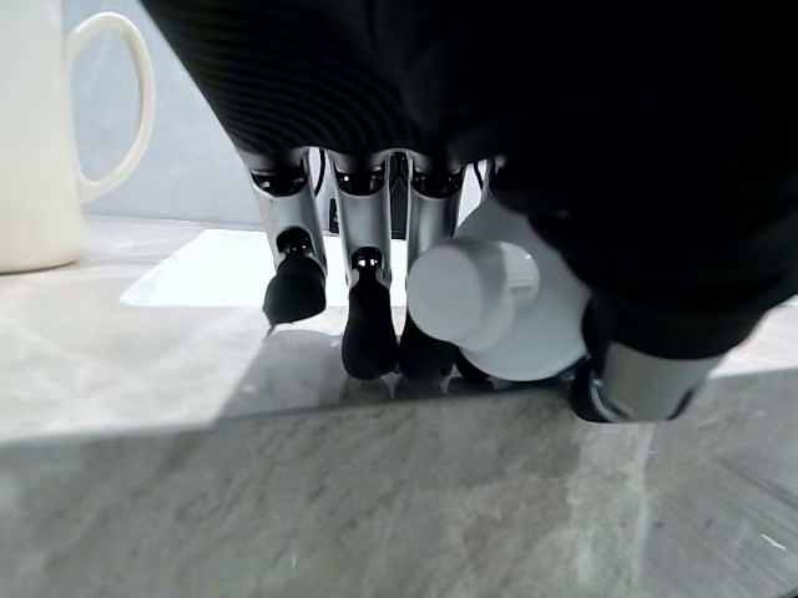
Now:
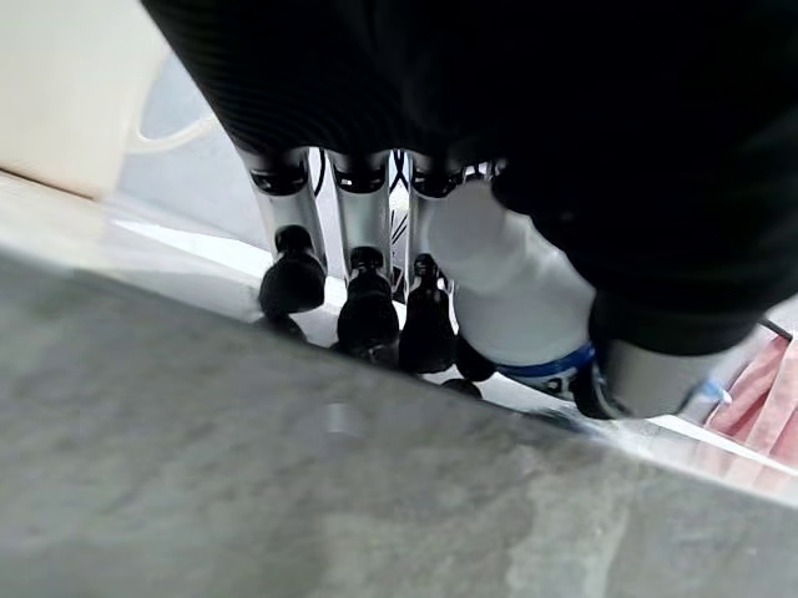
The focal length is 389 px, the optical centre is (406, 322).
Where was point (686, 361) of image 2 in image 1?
on the gripper
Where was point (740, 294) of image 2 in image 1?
on the gripper
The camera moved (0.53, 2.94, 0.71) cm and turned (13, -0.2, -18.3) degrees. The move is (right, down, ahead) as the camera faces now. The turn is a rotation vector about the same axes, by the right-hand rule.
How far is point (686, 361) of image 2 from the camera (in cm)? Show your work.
Match in image 1: it moves with the camera, so can't triangulate
Depth ≈ 7.5 cm
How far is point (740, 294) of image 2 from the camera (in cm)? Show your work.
Match in image 1: it moves with the camera, so can't triangulate
Depth ≈ 6.6 cm
